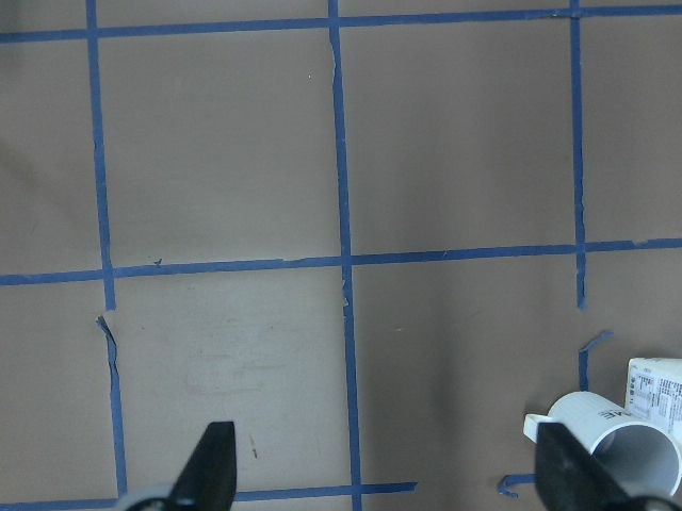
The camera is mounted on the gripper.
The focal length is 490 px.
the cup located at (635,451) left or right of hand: Right.
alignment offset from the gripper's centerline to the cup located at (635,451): Right by 0.26 meters / down by 0.16 meters.
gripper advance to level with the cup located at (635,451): 0.29 meters.
